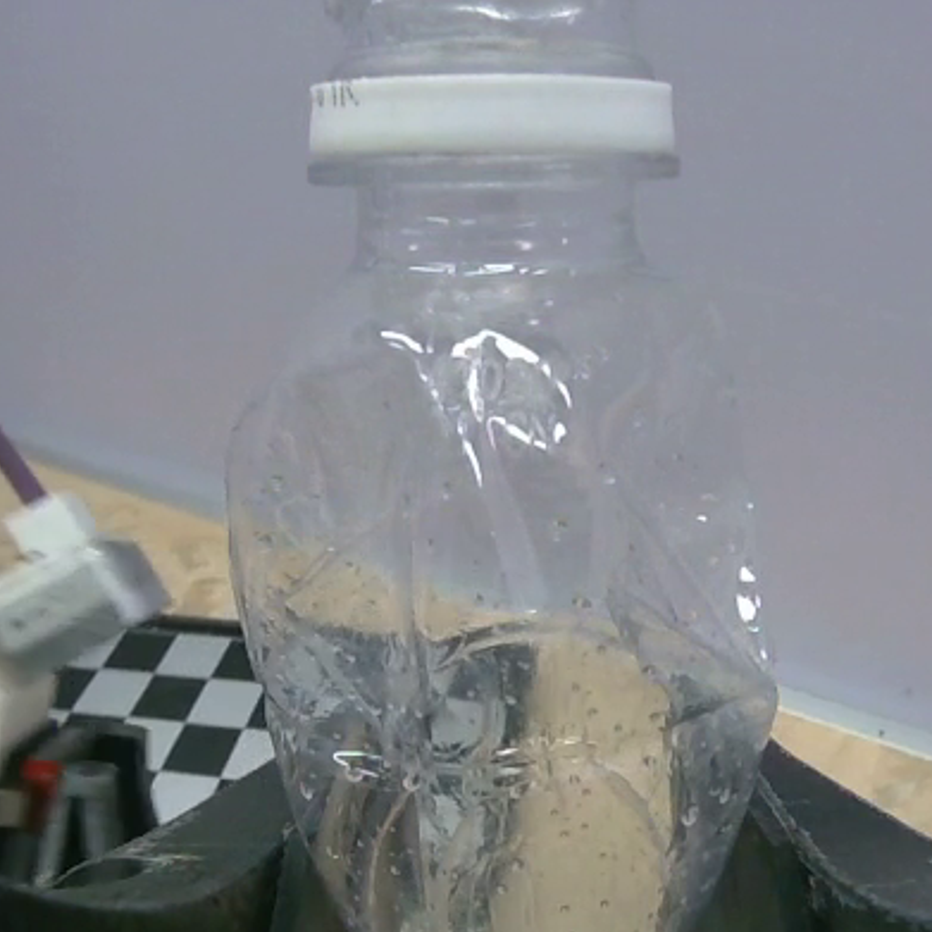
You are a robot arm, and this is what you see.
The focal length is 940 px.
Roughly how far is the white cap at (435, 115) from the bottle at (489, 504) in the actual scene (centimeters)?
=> About 3.4 centimeters.
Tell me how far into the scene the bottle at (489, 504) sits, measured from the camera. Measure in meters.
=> About 0.090 meters.
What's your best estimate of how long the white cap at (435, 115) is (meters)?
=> About 0.033 meters.
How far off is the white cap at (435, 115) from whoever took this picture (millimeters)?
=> About 80 millimeters.
